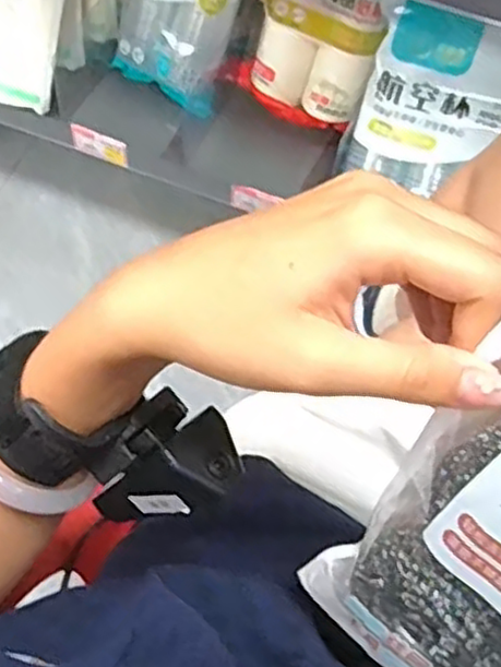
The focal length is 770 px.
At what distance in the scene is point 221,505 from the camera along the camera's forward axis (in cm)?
43.0

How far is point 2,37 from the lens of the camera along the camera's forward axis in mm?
865

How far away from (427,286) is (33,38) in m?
0.78

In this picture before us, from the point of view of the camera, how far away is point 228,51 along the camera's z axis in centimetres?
96.0

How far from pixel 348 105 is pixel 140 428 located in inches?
27.58

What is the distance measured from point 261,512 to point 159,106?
72.1 centimetres

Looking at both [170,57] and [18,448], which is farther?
[170,57]

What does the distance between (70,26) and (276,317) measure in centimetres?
81.6

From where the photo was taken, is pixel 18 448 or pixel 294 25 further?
pixel 294 25

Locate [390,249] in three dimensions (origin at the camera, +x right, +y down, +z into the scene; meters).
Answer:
(0.038, -0.023, 0.213)

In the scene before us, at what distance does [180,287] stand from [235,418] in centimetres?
28.4

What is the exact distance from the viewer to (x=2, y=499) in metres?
0.30

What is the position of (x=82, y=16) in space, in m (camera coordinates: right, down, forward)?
(-0.202, -0.376, 0.926)

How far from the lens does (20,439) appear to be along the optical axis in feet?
0.89

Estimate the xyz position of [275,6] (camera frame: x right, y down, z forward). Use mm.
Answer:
(26, -358, 862)

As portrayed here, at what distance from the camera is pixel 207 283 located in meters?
0.23

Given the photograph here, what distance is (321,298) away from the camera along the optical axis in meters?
0.22

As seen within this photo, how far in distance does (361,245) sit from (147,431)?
12.3 centimetres

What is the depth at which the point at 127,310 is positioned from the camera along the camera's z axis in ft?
0.79

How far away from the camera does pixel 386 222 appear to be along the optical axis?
21.1cm
